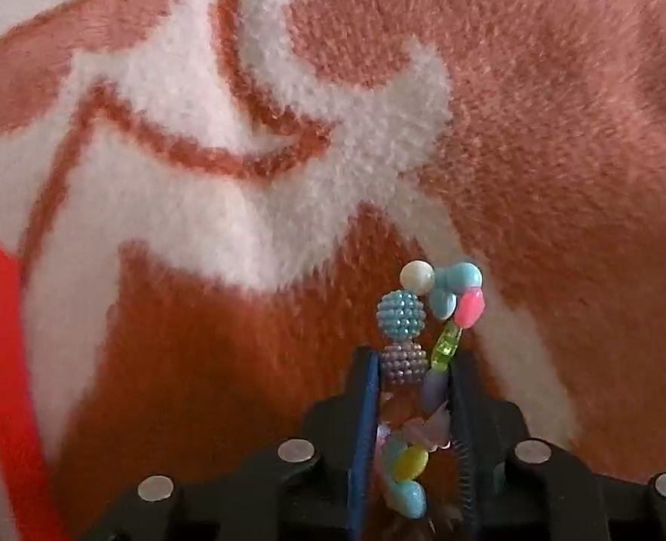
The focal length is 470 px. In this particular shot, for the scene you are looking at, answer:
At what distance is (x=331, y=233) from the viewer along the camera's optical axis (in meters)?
0.169

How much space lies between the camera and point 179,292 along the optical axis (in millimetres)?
154

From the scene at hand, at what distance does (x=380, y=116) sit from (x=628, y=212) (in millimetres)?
108

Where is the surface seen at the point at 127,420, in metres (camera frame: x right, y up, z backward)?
(-0.067, -0.048, -0.134)

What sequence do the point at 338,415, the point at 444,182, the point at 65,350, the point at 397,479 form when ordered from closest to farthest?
the point at 338,415 < the point at 397,479 < the point at 65,350 < the point at 444,182

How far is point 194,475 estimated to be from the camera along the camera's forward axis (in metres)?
0.130

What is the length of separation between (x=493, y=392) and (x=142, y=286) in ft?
0.402

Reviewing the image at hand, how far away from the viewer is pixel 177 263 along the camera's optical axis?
0.517ft

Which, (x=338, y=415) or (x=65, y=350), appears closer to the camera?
(x=338, y=415)

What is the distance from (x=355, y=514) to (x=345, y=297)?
0.094 meters

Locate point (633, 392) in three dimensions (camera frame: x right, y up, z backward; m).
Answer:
(0.101, -0.044, -0.131)

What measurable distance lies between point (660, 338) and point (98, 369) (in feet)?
0.638

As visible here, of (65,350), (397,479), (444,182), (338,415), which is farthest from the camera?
(444,182)

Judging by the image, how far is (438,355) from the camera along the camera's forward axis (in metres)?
0.115

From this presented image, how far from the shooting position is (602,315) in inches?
5.62

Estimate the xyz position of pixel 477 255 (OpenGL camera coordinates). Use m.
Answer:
(0.051, 0.005, -0.159)

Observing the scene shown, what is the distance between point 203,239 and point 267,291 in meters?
0.030

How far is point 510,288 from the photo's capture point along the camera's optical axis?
0.153m

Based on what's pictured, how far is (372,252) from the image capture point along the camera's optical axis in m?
0.165

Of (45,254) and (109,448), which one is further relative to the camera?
(45,254)

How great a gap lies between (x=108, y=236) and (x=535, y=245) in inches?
6.15

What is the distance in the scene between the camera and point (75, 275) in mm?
150

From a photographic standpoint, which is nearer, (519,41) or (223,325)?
(223,325)
